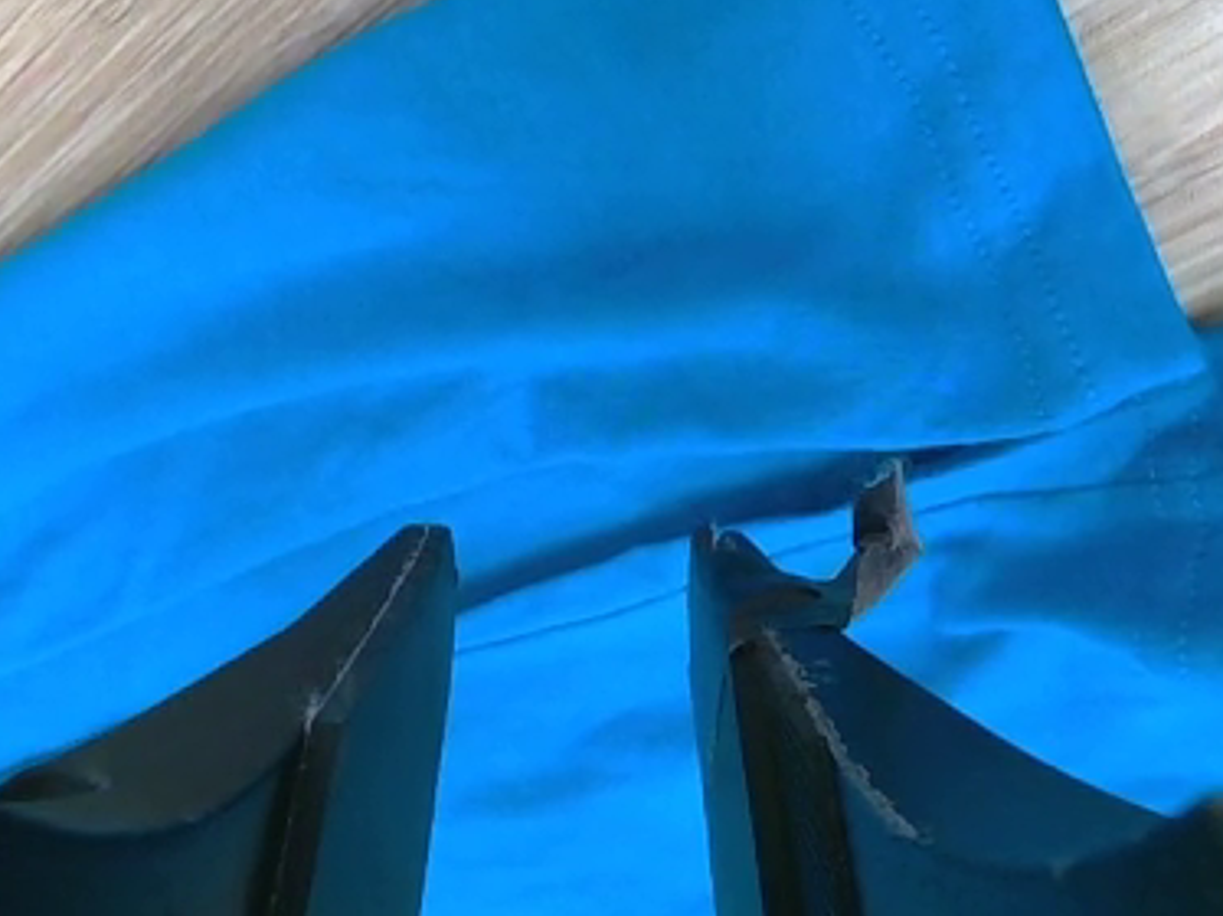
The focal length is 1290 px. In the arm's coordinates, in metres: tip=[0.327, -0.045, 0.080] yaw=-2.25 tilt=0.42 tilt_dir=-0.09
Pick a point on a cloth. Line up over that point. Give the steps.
Cloth: at (727, 204)
Where the gripper would land: (669, 319)
Gap right in the picture ≈ 0.008 m
Gap up in the picture ≈ 0.018 m
Picture right, in the arm's axes = (cos(yaw), sin(yaw)) = (cos(-2.25), sin(-2.25)) = (-0.628, -0.778)
Picture up, in the arm's axes = (-sin(yaw), cos(yaw)) = (0.778, -0.628)
Move = gap right · picture right + gap up · picture up = 0.008 · (-0.628, -0.778) + 0.018 · (0.778, -0.628) = (0.009, -0.018) m
Goal = tip + move = (0.327, -0.045) + (0.009, -0.018) = (0.336, -0.063) m
Length of the move = √(0.009² + (-0.018)²) = 0.02012 m
Lined up before the move (within 0.02 m)? 0.02012 ≥ 0.02, so no
